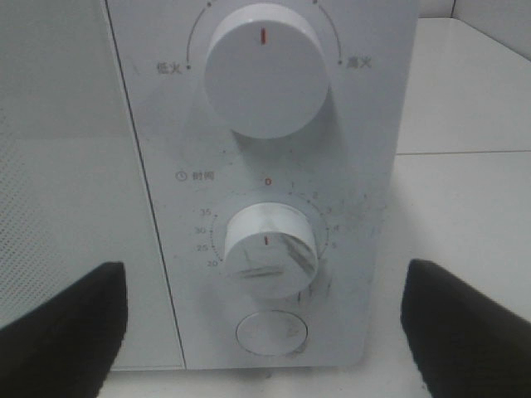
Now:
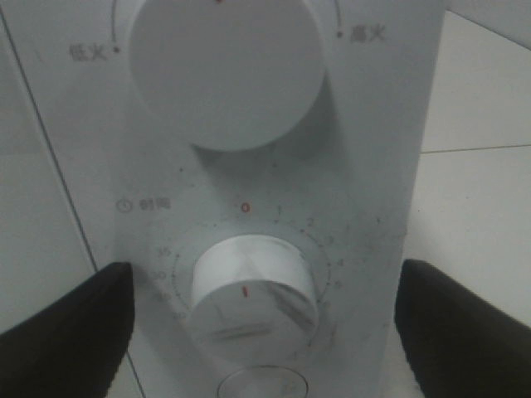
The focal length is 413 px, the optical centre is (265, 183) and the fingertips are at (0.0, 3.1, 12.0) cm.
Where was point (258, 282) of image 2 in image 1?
[276, 234]
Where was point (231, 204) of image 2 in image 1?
[257, 178]
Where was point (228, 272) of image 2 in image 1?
[254, 226]
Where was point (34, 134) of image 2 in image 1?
[125, 122]
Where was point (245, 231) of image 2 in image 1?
[266, 199]
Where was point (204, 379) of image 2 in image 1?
[226, 319]
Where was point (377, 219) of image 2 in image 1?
[364, 195]
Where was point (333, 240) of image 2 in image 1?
[331, 210]
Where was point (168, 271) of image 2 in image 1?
[208, 227]
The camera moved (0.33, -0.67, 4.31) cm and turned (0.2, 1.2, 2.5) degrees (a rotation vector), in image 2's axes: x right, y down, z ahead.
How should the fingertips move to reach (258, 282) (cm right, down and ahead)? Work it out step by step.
Same point in image 1: (276, 234)
Lens distortion: small
Corrected for the turn = (276, 234) rotated by (-0.2, -1.2, -2.5) degrees = (270, 235)
Disparity in y = 235 - 282 = -47 px
Pixels from centre = 235 - 183 = 52 px
Depth = (focal length × move down - pixels from centre × move ahead) / disparity = (413 × (-0.67) - 52 × 4.31) / (-47) = (-276.71 - 224.12) / (-47) = -500.83 / (-47) = 10.7 cm
Right of the camera = (x - centre x) × depth / focal length = (258 - 265) × 10.7 / 413 = -0.2 cm
Down from the camera = (y - centre y) × depth / focal length = (282 - 183) × 10.7 / 413 = 2.6 cm
From the fingertips = (right, down, depth) - fingertips = (-0.2, 2.6, 10.7) - (0.0, 3.1, 12.0) = (-0.2, -0.5, -1.3) cm
Between the fingers? yes
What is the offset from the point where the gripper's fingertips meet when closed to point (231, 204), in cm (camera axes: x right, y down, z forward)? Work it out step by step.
Same point in image 1: (257, 178)
Lens distortion: small
Corrected for the turn = (257, 178) rotated by (-0.2, -1.2, -2.5) degrees = (248, 180)
Disparity in y = 180 - 204 = -24 px
Pixels from centre = 180 - 183 = -3 px
Depth = (focal length × move down - pixels from centre × move ahead) / disparity = (413 × (-0.67) - (-3) × 4.31) / (-24) = (-276.71 - (-12.93)) / (-24) = -263.78 / (-24) = 11.0 cm
Right of the camera = (x - centre x) × depth / focal length = (231 - 265) × 11.0 / 413 = -0.9 cm
Down from the camera = (y - centre y) × depth / focal length = (204 - 183) × 11.0 / 413 = 0.6 cm
From the fingertips = (right, down, depth) - fingertips = (-0.9, 0.6, 11.0) - (0.0, 3.1, 12.0) = (-0.9, -2.5, -1.0) cm
Between the fingers? no
